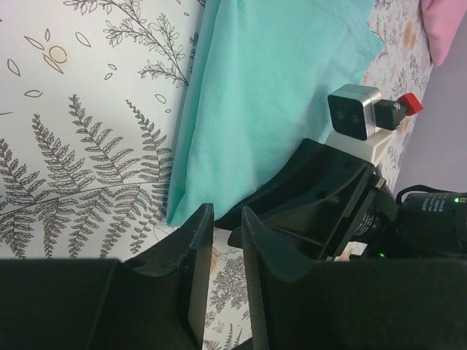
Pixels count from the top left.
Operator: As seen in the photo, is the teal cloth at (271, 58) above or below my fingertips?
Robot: above
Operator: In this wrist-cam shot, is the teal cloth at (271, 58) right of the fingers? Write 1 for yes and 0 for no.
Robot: 1
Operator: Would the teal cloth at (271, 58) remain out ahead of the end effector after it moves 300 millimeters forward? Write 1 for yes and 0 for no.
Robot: 0
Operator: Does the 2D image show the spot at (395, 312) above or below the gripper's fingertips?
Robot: below
